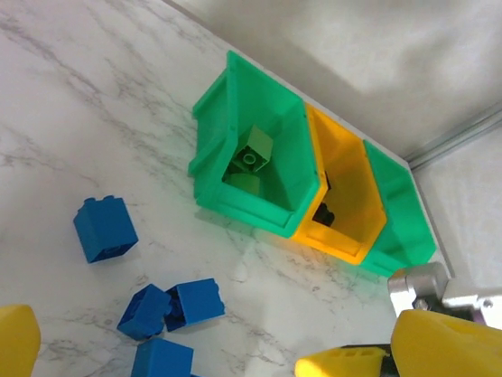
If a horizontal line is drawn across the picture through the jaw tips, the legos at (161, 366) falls below it.
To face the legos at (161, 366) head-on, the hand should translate 3.7cm to the left and 13.4cm down.
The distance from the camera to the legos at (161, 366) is 23.9cm.
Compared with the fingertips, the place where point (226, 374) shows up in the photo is lower.
